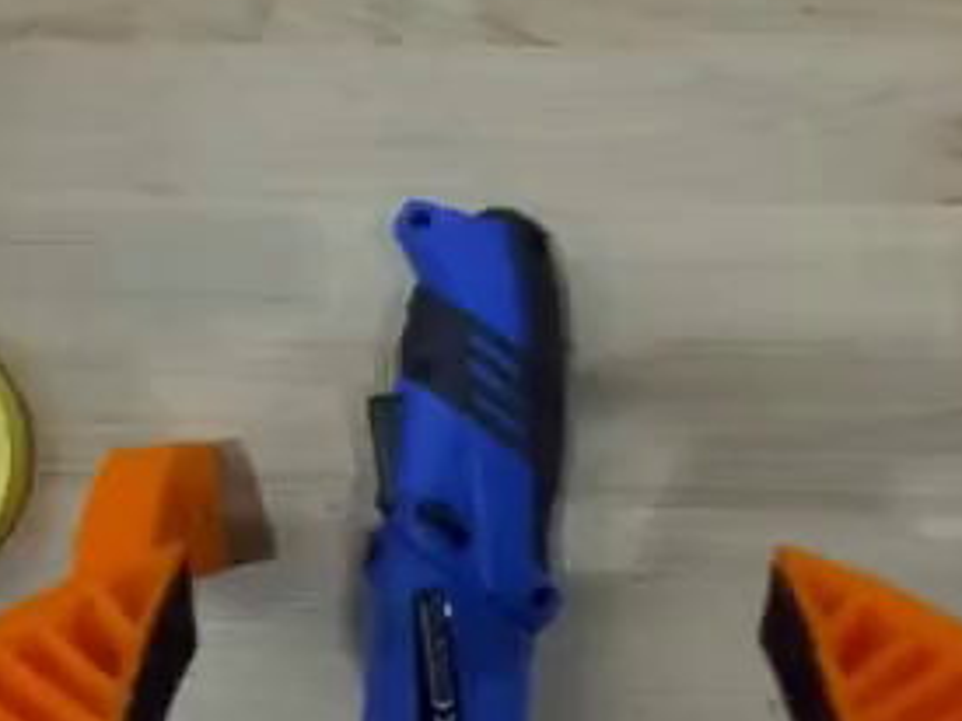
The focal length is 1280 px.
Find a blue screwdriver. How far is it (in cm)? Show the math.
Pixel: (474, 411)
Edge pixels: (368, 595), (557, 599)
Size in the image = √((557 − 368)² + (599 − 595)²) = 189 px
Real size ≈ 5.3 cm
Depth = focal length × real size ÷ size in the image = 1280 × 5.3 ÷ 189 = 35.9 cm
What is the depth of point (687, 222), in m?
0.381
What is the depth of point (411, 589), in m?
0.348
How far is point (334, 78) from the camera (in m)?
0.385
